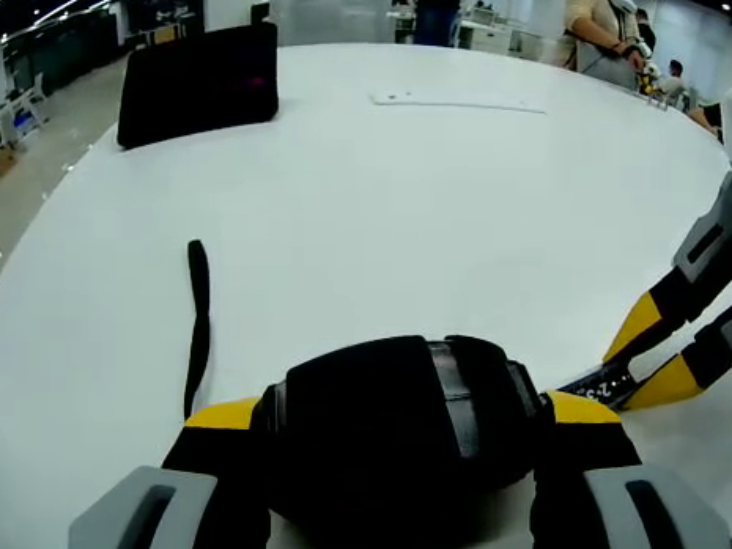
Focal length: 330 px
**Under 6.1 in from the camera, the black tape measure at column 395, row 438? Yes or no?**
yes

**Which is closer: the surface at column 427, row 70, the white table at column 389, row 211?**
the white table at column 389, row 211

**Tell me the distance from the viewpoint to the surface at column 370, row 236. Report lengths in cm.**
24.3 cm

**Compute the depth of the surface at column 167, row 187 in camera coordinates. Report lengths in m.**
0.285 m

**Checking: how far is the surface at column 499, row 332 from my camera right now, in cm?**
18.6 cm

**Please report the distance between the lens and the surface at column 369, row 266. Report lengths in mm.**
222 mm

